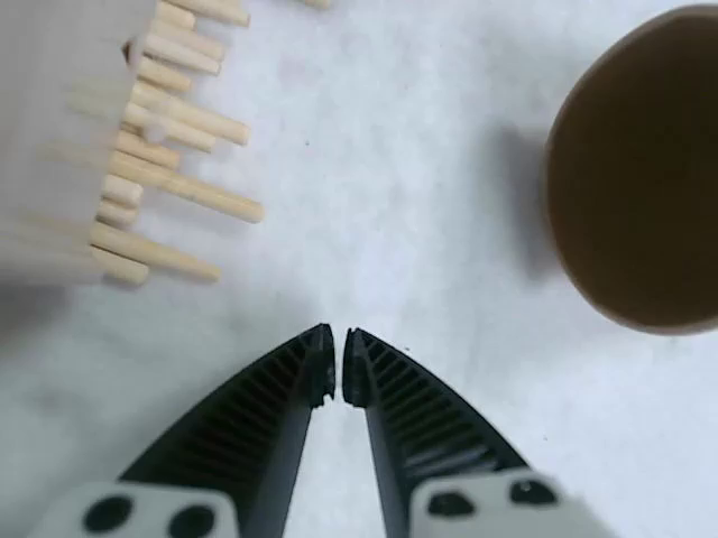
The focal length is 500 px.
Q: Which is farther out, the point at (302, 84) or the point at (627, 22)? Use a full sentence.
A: Of the two, the point at (302, 84) and the point at (627, 22), the farther is the point at (627, 22).
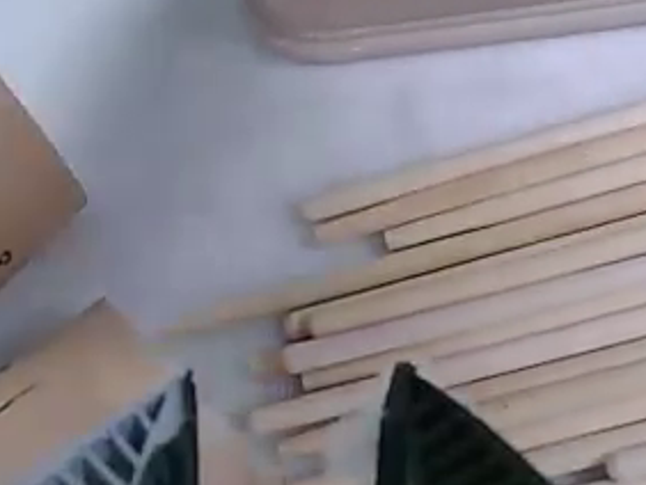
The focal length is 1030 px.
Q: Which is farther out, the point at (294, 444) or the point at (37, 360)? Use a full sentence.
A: Of the two, the point at (294, 444) and the point at (37, 360), the farther is the point at (294, 444).
